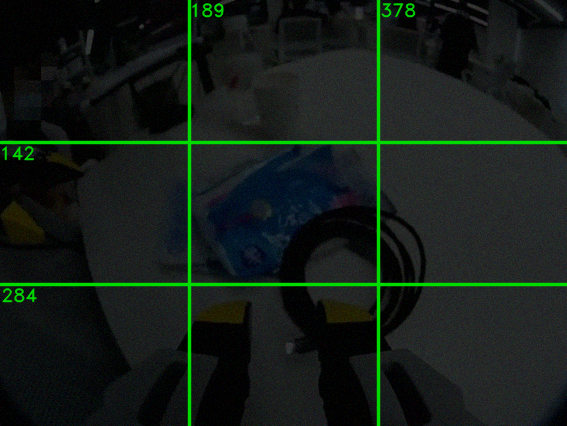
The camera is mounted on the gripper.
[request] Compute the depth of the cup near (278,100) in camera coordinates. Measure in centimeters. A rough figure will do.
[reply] 24 cm
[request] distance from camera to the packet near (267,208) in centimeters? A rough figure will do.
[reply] 18 cm
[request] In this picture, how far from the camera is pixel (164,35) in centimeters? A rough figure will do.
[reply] 35 cm
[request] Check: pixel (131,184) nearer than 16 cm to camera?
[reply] no
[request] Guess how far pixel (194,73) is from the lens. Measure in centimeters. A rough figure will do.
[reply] 138 cm
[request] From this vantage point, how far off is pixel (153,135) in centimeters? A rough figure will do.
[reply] 35 cm
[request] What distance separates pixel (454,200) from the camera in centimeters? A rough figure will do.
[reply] 20 cm
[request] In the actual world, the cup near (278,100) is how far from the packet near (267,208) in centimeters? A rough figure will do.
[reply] 14 cm
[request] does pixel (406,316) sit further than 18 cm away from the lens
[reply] no
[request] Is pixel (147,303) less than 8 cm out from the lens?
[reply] no
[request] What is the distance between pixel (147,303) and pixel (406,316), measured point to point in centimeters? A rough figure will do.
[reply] 21 cm
